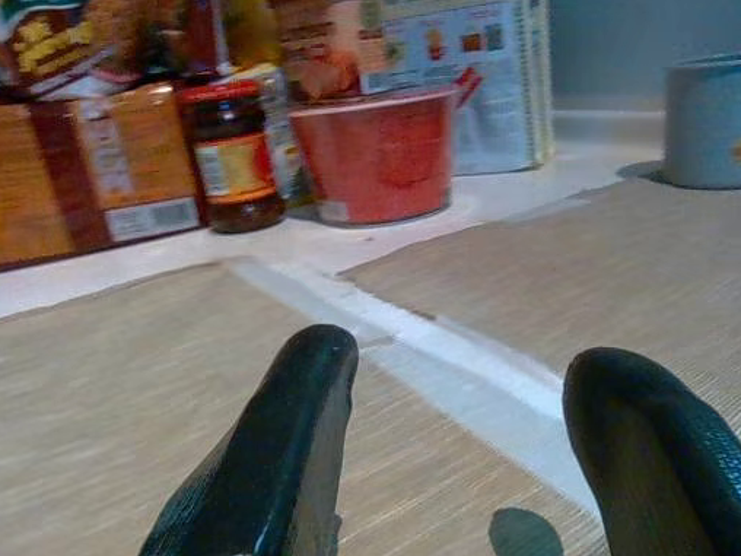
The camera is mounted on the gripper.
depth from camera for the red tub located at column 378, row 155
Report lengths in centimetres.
About 40.8 centimetres.
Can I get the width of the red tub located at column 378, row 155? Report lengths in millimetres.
About 105 millimetres.
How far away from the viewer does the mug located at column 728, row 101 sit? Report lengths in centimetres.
About 37.8 centimetres.
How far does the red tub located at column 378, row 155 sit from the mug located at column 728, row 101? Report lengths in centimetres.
About 23.0 centimetres.
